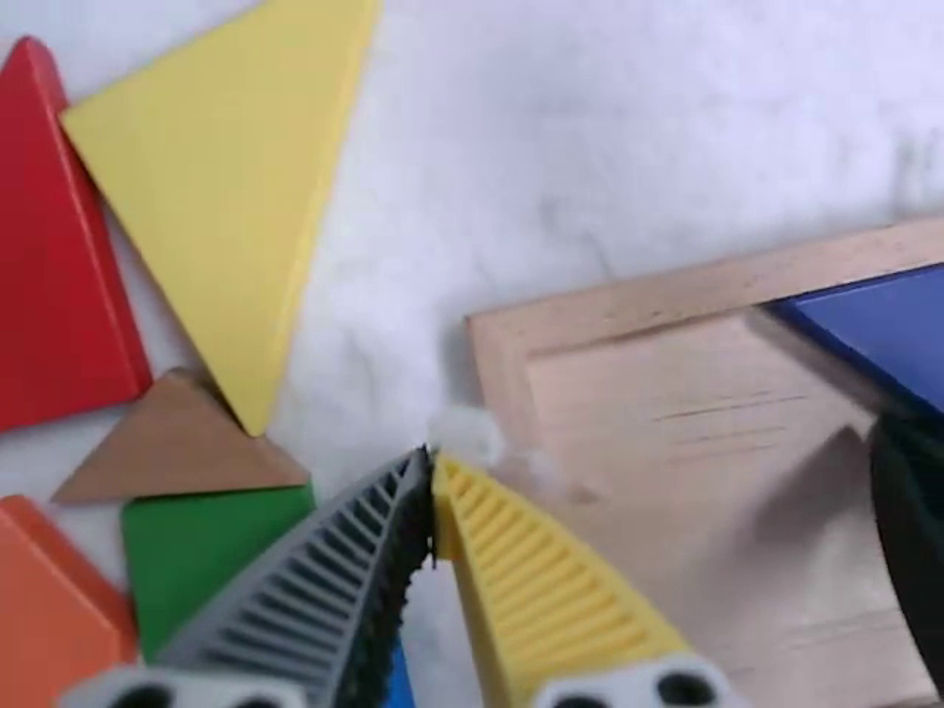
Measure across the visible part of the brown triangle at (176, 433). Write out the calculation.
Physical size ≈ 2.3 cm
Edge pixels: (171, 372), (181, 493)
Size in pixels = sqrt((181 - 171)^2 + (493 - 372)^2) = 121 px
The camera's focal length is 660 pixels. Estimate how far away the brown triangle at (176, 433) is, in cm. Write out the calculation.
Distance from the camera = focal length * physical size / size in pixels = 660 * 2.3 / 121 = 12.5 cm
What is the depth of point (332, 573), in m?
0.096
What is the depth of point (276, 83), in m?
0.123
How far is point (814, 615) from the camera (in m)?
0.149
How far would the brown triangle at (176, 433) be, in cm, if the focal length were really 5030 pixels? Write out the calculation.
Distance from the camera = focal length * physical size / size in pixels = 5030 * 2.3 / 121 = 95.6 cm
